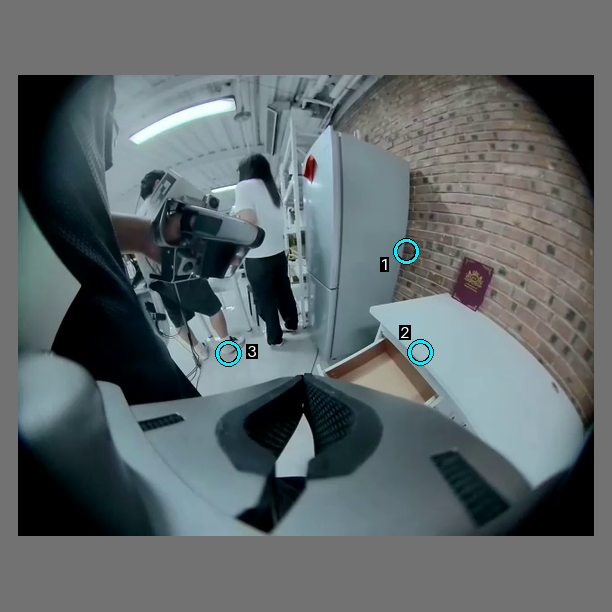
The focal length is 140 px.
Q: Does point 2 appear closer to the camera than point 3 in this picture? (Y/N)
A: Y.
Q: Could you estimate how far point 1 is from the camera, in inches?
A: 30.1 in.
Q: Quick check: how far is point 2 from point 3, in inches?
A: 51.9 in.
